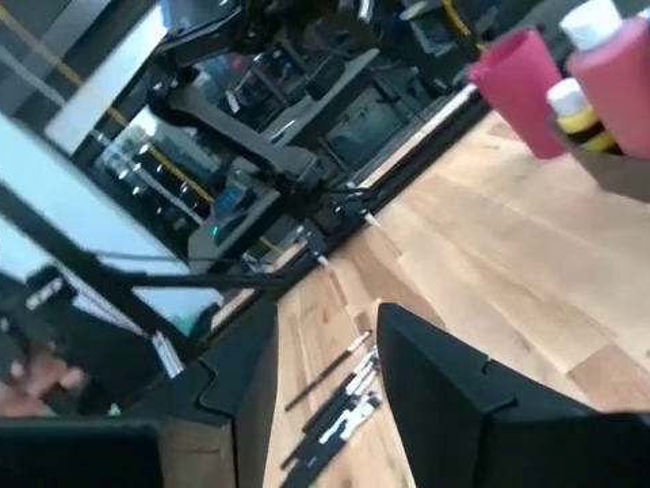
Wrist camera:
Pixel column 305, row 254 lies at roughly 816 millimetres from the camera.
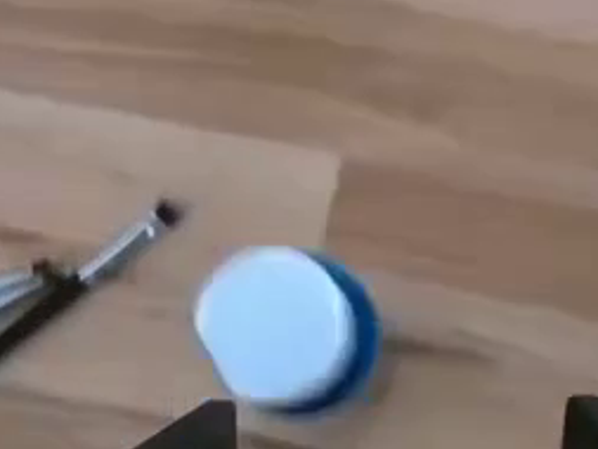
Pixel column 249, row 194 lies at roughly 244 millimetres from the camera.
